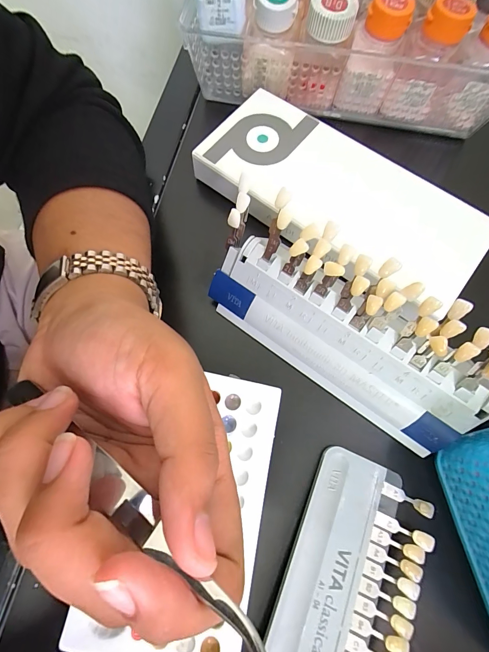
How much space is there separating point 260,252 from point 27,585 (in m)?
0.268

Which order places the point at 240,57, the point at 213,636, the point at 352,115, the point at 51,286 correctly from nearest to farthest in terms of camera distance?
the point at 51,286 → the point at 213,636 → the point at 240,57 → the point at 352,115

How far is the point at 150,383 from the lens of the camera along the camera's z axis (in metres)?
0.094

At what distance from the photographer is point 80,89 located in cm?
20.7

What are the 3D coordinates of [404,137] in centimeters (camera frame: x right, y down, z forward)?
(14.5, -17.1, 27.6)

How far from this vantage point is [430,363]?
0.561 feet

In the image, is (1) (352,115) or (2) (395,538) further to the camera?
(1) (352,115)

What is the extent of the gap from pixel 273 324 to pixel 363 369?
0.201ft

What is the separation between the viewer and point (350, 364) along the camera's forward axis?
19.0 centimetres

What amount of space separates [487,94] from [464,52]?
35 millimetres

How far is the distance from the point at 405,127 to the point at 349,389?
239 mm

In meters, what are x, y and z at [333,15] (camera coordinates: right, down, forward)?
(0.064, -0.222, 0.216)

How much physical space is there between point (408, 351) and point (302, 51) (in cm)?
23.4

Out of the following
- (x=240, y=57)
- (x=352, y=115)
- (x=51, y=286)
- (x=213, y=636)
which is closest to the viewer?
(x=51, y=286)

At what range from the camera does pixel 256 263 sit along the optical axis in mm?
191

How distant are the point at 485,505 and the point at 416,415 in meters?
0.050

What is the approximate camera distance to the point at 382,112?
25.9cm

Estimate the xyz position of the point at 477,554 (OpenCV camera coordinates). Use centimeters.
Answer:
(12.7, 12.5, 17.3)

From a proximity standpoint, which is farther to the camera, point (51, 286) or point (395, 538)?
point (395, 538)

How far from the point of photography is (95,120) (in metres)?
0.213

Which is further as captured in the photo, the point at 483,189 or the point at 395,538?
the point at 483,189

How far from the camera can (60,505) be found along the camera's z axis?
73 mm

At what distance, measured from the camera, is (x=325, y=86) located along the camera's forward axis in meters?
0.246
